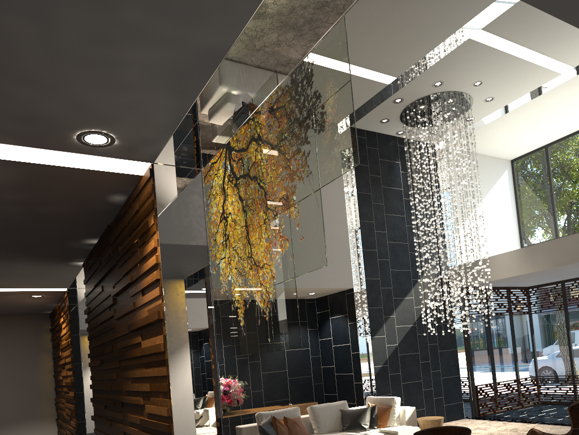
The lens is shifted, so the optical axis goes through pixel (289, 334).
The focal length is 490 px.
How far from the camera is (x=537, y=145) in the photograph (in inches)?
438

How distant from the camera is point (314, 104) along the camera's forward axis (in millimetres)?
3556

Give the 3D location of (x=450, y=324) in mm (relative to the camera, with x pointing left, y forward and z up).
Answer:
(-3423, 10337, 224)

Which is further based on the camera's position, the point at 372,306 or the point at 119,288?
the point at 372,306

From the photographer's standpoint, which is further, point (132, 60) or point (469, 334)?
point (469, 334)

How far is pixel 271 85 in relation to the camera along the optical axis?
2178 mm

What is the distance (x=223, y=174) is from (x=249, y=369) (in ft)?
16.0

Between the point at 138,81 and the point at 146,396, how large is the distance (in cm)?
191

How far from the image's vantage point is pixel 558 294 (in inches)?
434

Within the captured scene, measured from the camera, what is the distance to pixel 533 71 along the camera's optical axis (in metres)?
8.04

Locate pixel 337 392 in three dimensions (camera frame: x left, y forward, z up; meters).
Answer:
(-0.96, 9.69, -1.15)

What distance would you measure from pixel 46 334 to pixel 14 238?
531 centimetres

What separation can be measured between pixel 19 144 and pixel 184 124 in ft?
2.84

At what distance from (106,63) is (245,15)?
1.98 feet

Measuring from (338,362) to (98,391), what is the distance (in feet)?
18.2

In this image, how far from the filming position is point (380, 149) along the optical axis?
976 cm

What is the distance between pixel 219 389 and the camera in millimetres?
2967

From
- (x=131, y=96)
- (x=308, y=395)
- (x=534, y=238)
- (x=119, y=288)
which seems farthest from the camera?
(x=534, y=238)

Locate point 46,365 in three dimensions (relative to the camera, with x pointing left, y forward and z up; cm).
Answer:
(444, 889, -56)

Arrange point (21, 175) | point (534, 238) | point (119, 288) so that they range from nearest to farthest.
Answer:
point (21, 175) → point (119, 288) → point (534, 238)

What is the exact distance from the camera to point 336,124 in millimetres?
3338

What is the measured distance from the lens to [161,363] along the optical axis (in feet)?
9.53

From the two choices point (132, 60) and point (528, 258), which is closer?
point (132, 60)
